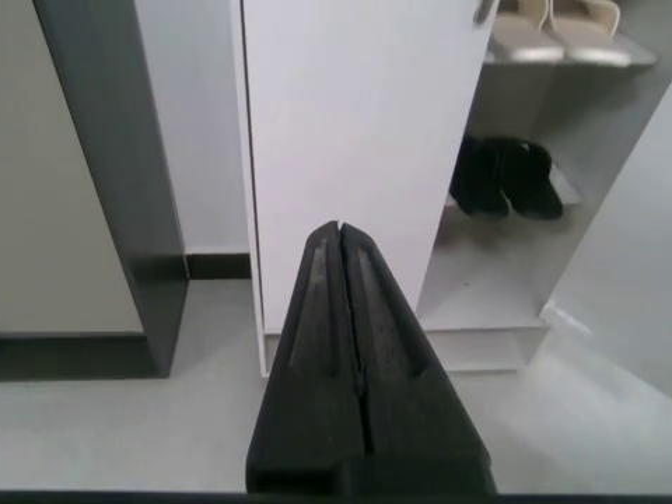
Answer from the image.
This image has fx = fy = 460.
Prompt: Estimate how far from the lens the surface at column 188, row 42 is. Use mm. A rough figure will do. Write numbers in words.
Response: six hundred fifty-nine millimetres

Prompt: How far is the surface at column 660, row 58 from me, looking through this camera? Use mm. A rough figure will do. Write numbers in words.
Response: five hundred thirty-four millimetres

Prompt: Any idea how far the surface at column 660, row 58 is from the surface at column 188, row 42? Use mm. A rough figure will do. Write numbers in words.
Response: five hundred ninety-six millimetres

Prompt: At what distance from the camera does the surface at column 37, row 356 appear? Use mm. A rough figure will do. Write numbers in words.
Response: seven hundred fifty millimetres

